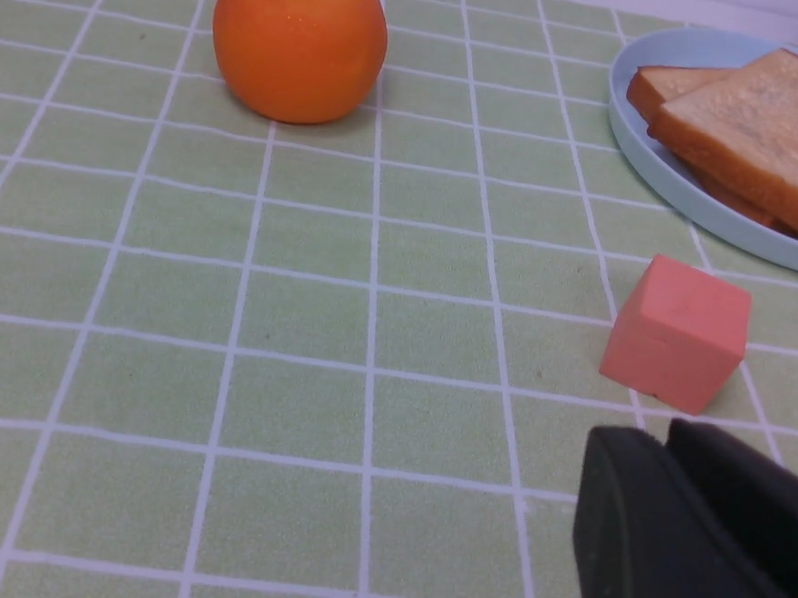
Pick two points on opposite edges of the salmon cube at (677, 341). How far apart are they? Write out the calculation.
Actual span ≈ 4.7 cm
Opposite edges: (654, 396), (707, 275)
Span in pixels = √((707 − 654)² + (396 − 275)²) = 132 px
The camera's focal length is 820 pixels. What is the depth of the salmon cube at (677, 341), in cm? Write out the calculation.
Distance from the camera = focal length × actual span ÷ span in pixels = 820 × 4.7 ÷ 132 = 29.2 cm
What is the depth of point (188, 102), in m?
0.367
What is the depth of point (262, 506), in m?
0.239
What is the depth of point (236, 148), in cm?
35.1
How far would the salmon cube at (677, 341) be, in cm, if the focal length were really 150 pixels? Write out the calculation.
Distance from the camera = focal length × actual span ÷ span in pixels = 150 × 4.7 ÷ 132 = 5.3 cm
